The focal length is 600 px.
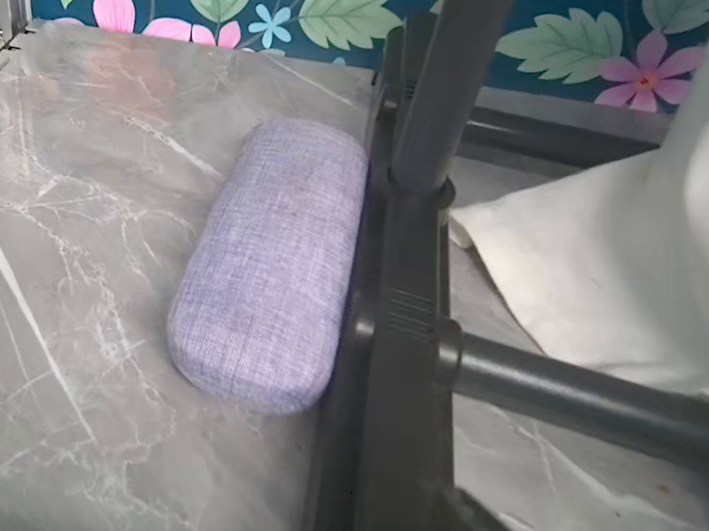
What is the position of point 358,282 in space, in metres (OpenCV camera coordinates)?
(-0.001, 0.005, 0.236)

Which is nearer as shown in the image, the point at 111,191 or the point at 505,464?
the point at 505,464

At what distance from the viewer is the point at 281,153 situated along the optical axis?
0.942 ft

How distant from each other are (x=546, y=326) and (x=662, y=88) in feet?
0.851

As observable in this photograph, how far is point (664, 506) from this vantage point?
10.02 inches

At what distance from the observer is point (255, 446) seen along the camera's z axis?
22.1 cm

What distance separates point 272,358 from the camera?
209 millimetres

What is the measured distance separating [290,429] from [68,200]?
158mm

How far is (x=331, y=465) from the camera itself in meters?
0.198

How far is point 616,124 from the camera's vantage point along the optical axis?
1.534 ft

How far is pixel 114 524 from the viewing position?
0.613 ft

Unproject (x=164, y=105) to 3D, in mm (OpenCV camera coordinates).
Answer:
(-121, -97, 368)

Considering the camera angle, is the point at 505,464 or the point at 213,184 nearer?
the point at 505,464

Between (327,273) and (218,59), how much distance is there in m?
0.255

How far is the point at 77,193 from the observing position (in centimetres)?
28.9

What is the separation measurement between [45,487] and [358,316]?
11.9cm

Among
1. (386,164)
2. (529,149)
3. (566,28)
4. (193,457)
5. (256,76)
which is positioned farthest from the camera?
(566,28)

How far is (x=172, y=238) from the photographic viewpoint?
280 mm

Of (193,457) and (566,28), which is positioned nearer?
(193,457)

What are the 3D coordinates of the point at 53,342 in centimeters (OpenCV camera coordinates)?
(-11.9, 3.1, 22.3)

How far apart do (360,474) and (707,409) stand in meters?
0.128

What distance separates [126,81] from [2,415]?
255mm

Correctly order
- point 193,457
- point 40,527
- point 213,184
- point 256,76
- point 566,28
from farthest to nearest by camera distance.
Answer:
point 566,28
point 256,76
point 213,184
point 193,457
point 40,527
